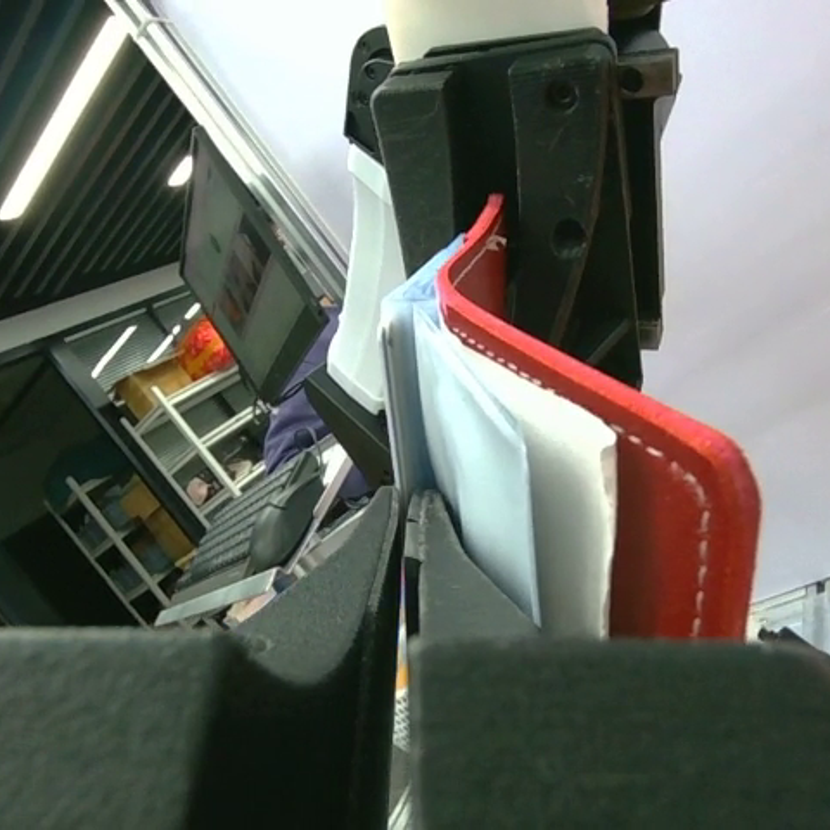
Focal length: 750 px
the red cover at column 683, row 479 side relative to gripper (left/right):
right
